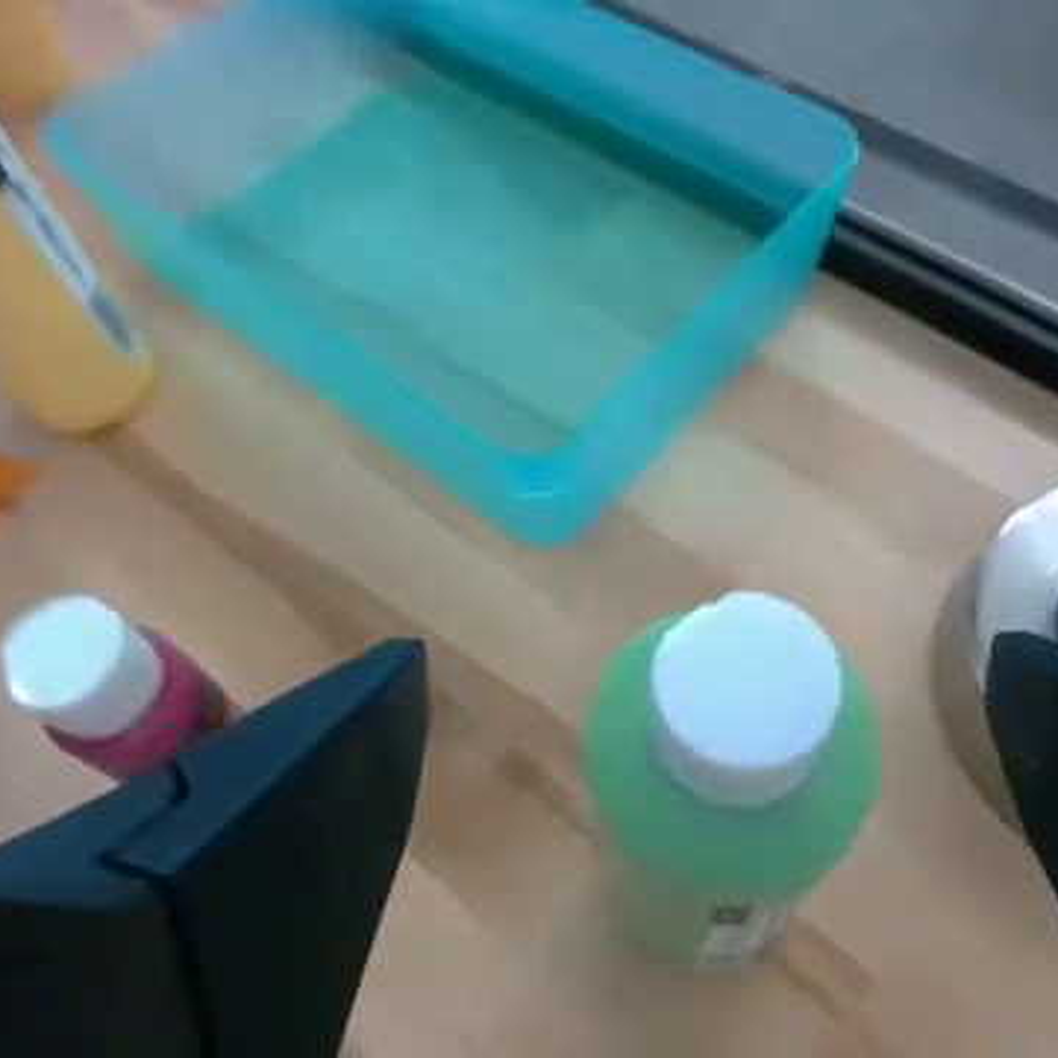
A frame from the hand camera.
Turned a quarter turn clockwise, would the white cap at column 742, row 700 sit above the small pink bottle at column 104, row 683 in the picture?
No

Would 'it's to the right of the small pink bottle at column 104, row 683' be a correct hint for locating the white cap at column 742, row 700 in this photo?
Yes

